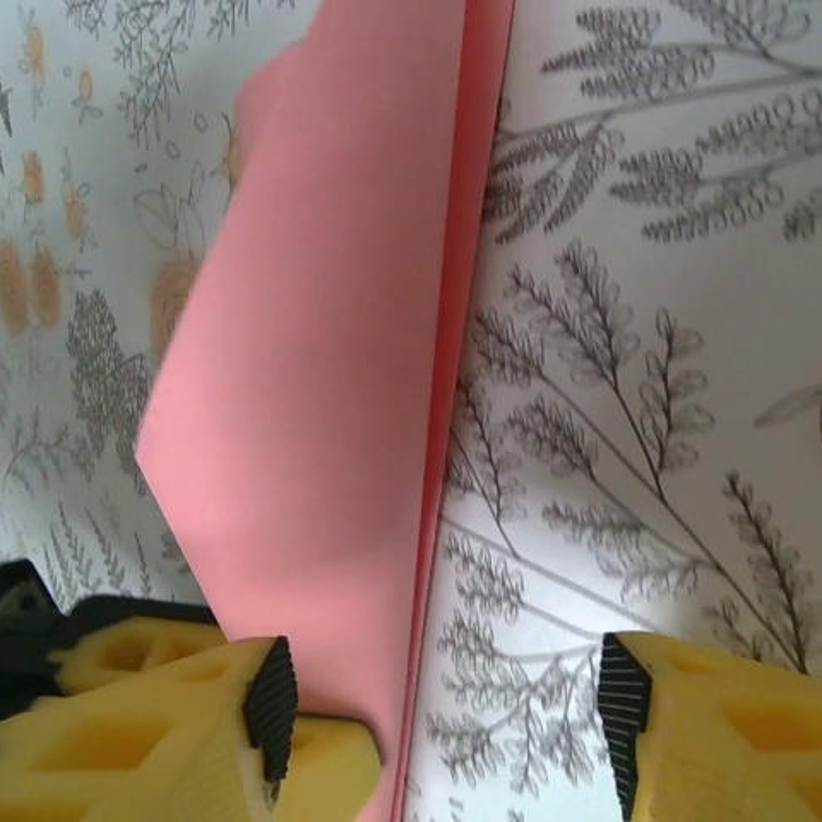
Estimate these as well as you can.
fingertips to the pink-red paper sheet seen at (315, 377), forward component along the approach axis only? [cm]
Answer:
about 3.2 cm
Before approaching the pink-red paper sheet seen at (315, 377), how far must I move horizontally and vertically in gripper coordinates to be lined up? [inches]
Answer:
0.8 in to the left, 1.2 in up
